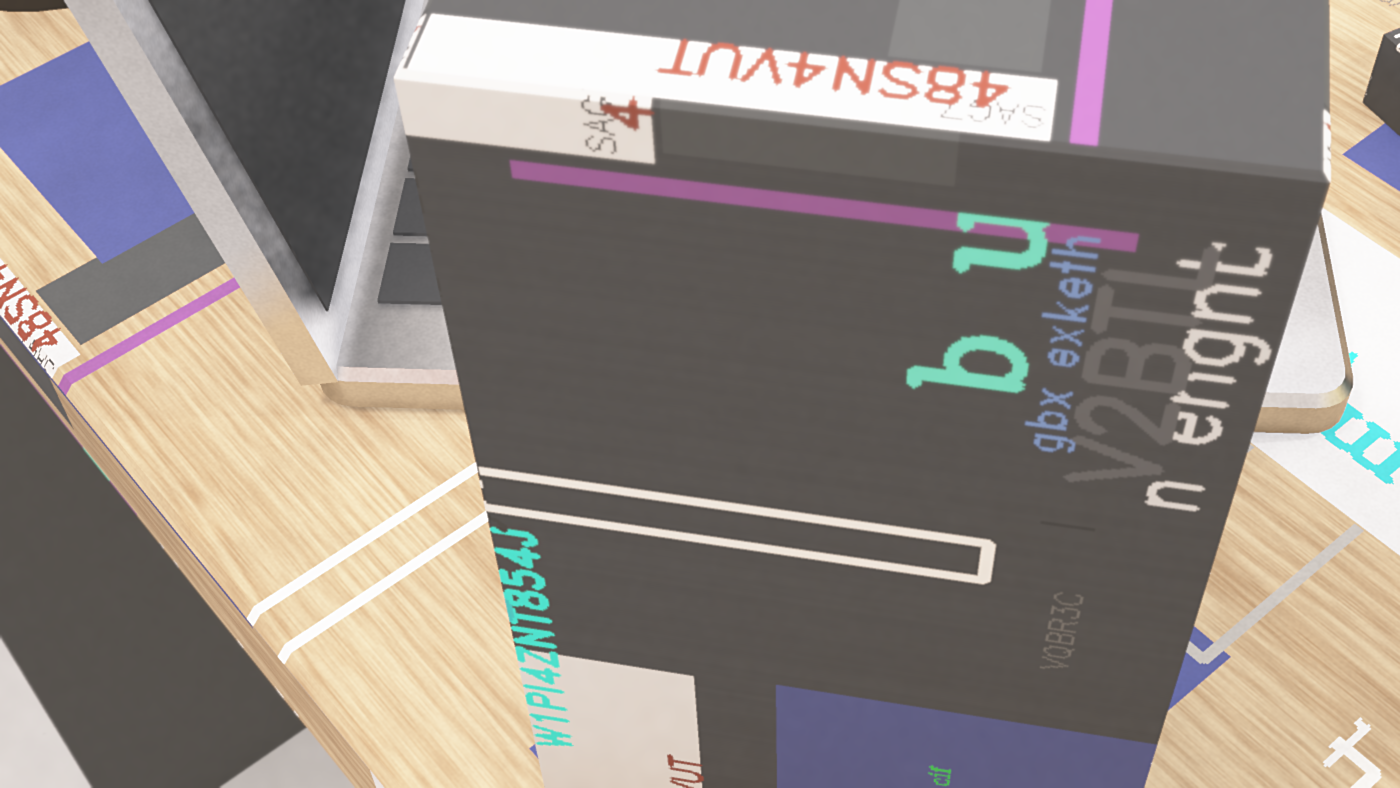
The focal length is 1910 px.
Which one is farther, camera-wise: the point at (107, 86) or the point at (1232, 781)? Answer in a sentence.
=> Measured from the camera, the farther of the point at (107, 86) and the point at (1232, 781) is the point at (107, 86).
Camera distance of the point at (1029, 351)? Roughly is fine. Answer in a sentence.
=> The point at (1029, 351) lies at roughly 22 centimeters from the camera.
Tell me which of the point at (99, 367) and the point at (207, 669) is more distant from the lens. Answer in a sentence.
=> Given the point at (99, 367) and the point at (207, 669), the farther one from the lens is the point at (207, 669).
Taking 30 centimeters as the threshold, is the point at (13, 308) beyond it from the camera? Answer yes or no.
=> yes
